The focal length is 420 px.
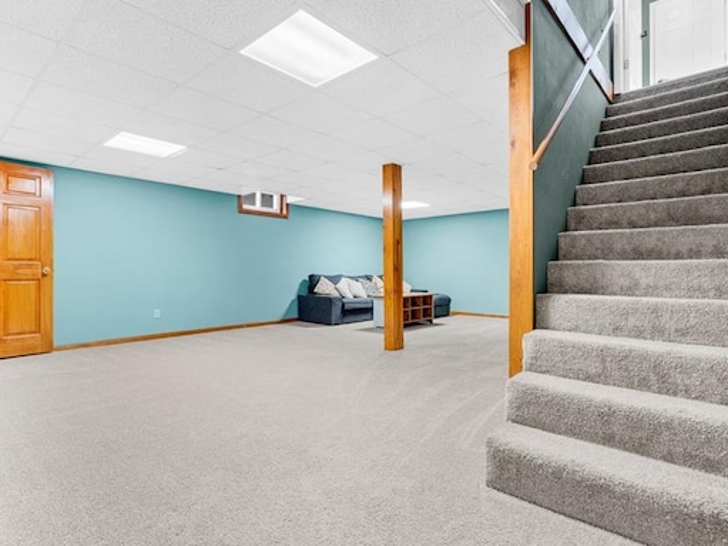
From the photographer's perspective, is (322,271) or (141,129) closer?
(141,129)

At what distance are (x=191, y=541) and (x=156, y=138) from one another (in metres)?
3.92

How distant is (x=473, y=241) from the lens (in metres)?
9.24

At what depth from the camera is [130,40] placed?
255 cm

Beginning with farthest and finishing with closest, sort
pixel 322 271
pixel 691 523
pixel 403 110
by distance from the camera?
pixel 322 271
pixel 403 110
pixel 691 523

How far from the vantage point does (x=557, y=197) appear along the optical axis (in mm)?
2720

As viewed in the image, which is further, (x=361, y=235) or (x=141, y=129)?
(x=361, y=235)

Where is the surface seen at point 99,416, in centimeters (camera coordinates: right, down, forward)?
(-173, 95, 291)

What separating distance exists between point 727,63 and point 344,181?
18.3ft

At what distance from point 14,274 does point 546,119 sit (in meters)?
5.64

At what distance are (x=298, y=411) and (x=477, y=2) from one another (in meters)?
2.69

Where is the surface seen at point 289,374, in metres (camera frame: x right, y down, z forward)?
(-0.68, 0.95, 3.99)

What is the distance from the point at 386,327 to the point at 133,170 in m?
3.83

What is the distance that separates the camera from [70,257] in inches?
220

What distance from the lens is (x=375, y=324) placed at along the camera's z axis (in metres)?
7.31

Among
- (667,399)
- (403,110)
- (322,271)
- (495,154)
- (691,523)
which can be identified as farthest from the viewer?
(322,271)

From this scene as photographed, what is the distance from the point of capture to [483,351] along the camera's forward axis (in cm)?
492

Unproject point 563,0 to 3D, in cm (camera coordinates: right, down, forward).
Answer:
(140, -190, 287)

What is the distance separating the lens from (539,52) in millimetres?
2520

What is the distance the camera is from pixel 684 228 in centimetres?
224

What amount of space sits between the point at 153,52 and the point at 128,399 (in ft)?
7.90

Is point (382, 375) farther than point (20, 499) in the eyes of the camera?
Yes

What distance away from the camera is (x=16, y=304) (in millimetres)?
5024
